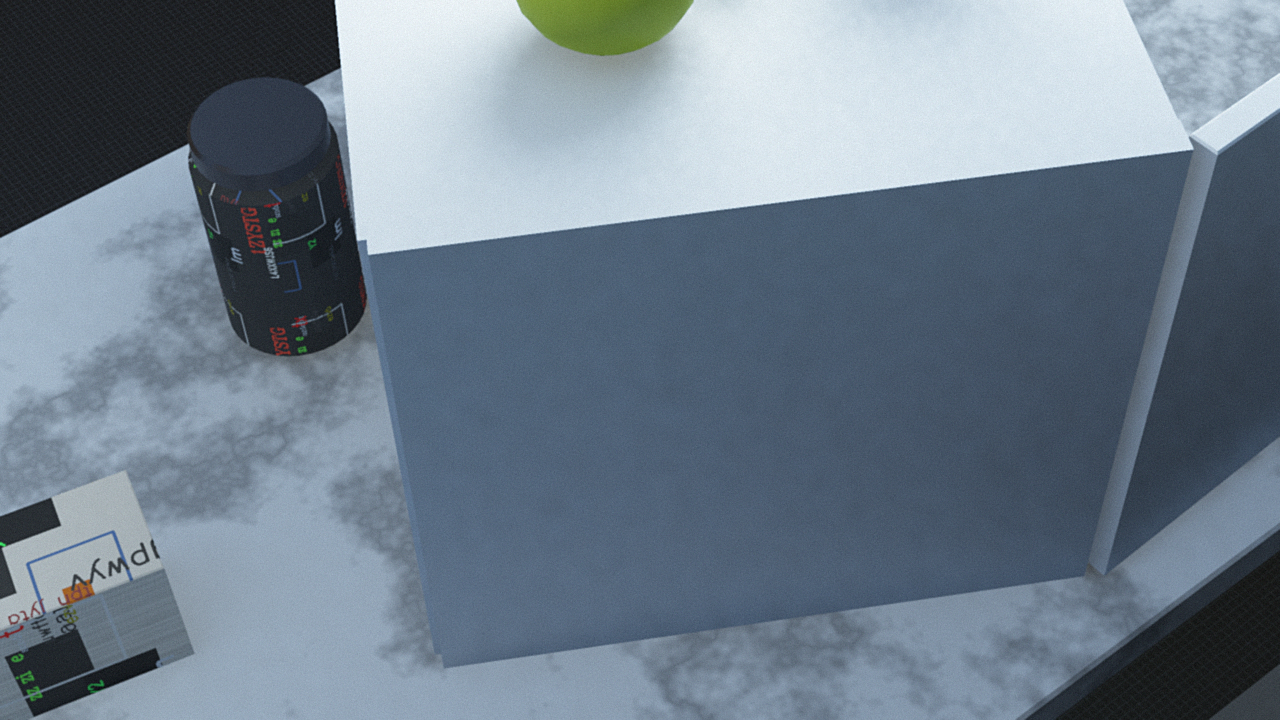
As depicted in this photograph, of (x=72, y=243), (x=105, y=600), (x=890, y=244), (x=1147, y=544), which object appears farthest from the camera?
(x=72, y=243)

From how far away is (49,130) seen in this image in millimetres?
2584

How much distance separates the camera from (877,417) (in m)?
0.88

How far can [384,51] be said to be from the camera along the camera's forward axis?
83.1 centimetres

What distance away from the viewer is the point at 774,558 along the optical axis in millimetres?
954

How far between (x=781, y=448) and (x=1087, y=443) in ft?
0.47

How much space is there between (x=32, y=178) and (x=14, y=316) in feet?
4.82

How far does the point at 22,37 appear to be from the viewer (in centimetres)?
269.7

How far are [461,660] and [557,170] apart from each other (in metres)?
0.29

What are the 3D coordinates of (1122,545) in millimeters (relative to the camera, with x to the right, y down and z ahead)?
(232, 89, 994)

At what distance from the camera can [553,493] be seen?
0.89 m

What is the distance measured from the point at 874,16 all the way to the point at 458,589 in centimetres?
31.5

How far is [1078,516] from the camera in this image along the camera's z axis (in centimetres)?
96.7

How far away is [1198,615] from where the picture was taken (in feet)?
6.87

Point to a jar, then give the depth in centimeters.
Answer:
(277, 215), 101.9 centimeters

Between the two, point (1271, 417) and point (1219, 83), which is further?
point (1219, 83)

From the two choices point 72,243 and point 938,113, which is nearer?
point 938,113

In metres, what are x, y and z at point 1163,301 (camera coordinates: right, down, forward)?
(0.217, -0.024, 0.857)
